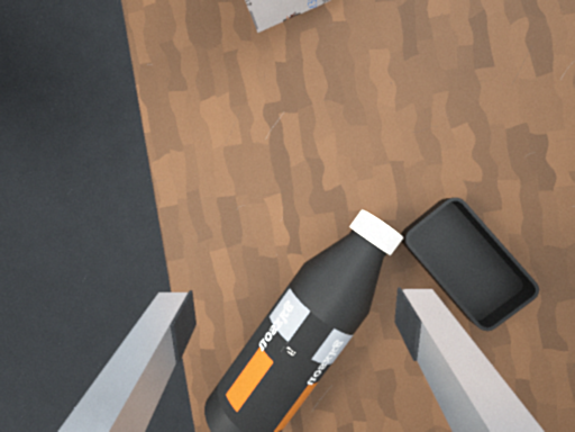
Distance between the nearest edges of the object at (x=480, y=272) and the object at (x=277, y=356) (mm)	6 millimeters
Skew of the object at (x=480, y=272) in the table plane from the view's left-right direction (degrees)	50 deg
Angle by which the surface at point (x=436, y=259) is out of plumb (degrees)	90 deg
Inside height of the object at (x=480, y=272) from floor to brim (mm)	14 millimeters
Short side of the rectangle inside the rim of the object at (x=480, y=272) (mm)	41 millimeters
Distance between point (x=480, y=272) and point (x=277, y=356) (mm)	144 millimeters
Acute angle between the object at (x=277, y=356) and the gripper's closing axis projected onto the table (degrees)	54 deg
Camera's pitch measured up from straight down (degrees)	7 deg
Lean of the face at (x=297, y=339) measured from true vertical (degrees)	80 deg
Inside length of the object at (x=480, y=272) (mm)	76 millimeters
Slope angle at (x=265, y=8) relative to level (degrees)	90 deg
